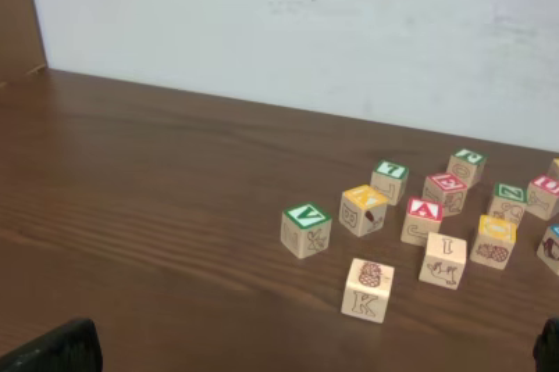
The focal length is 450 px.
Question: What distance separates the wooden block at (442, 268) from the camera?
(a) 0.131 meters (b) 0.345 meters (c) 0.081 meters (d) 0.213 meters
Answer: (b) 0.345 meters

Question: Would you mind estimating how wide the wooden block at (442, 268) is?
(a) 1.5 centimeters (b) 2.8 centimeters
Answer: (b) 2.8 centimeters

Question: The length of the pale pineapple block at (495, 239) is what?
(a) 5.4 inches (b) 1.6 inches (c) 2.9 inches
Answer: (b) 1.6 inches

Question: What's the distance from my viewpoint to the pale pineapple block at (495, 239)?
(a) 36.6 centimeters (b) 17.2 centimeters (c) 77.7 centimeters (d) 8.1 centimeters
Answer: (a) 36.6 centimeters

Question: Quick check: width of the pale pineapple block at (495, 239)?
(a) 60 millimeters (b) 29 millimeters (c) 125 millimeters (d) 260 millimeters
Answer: (b) 29 millimeters

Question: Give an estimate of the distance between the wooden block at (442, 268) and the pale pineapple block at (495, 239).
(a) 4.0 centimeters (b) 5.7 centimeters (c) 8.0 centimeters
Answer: (b) 5.7 centimeters

